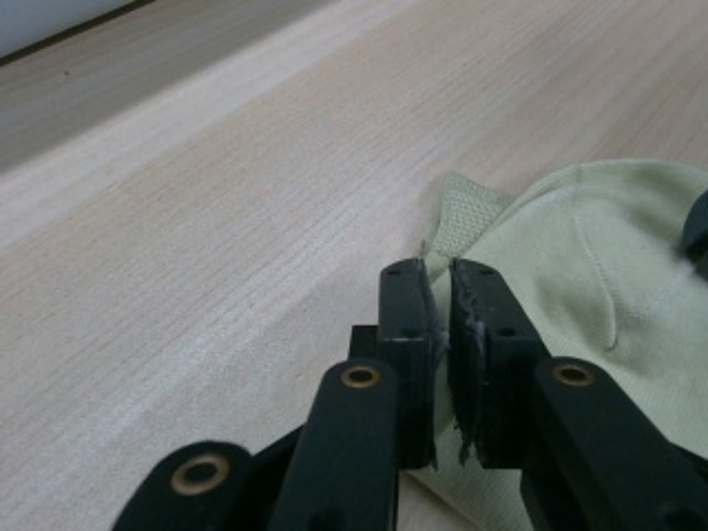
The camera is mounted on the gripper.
Prompt: farther from camera: the spot at x=80, y=23 than the spot at x=293, y=386?
[A] Yes
[B] No
Response: A

Prompt: What depth does the camera see the spot at x=144, y=206 at?
[A] 6.4 centimetres
[B] 9.0 centimetres
[C] 12.7 centimetres
[D] 4.5 centimetres
Response: C

Prompt: Is the spot at x=51, y=445 nearer to the camera than the spot at x=456, y=60, or the other way round?
[A] the spot at x=456, y=60
[B] the spot at x=51, y=445
Response: B

Prompt: Report the depth value at the spot at x=107, y=58.
[A] 22.4 centimetres
[B] 14.7 centimetres
Response: B

Prompt: So how far away from us is the spot at x=428, y=105 in this picture?
[A] 15.2 centimetres
[B] 5.8 centimetres
[C] 9.4 centimetres
Response: A

